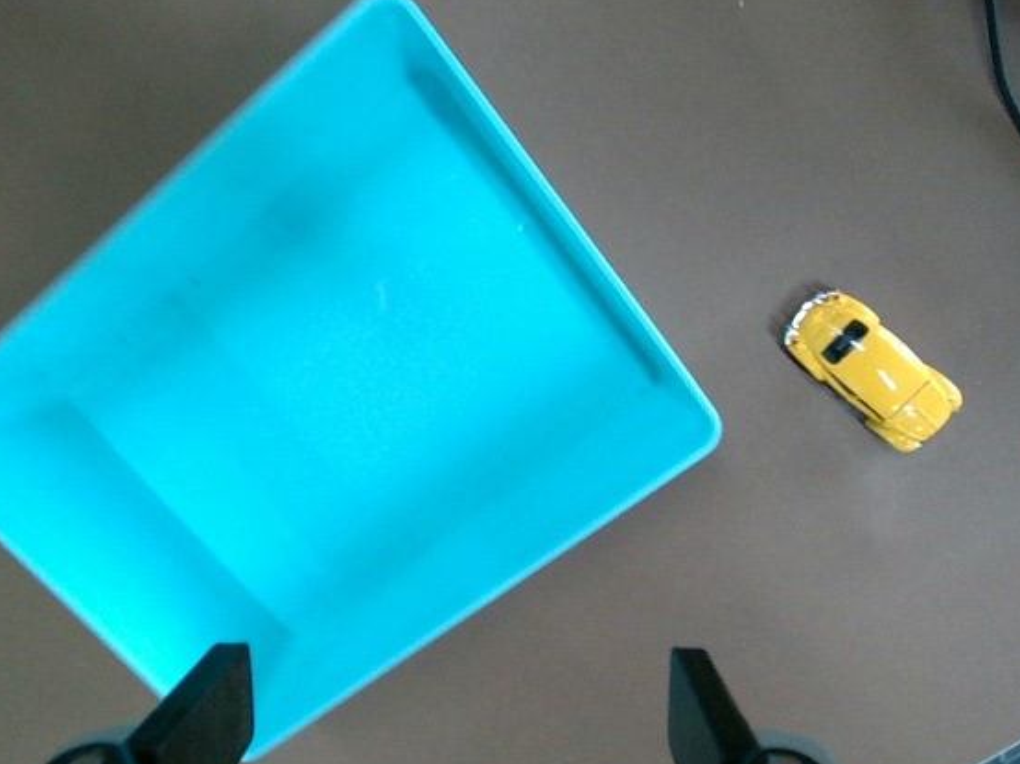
**In the real world, how long is the car?
(A) 11 inches (B) 18 inches (C) 4 inches (D) 7 inches**
(C) 4 inches

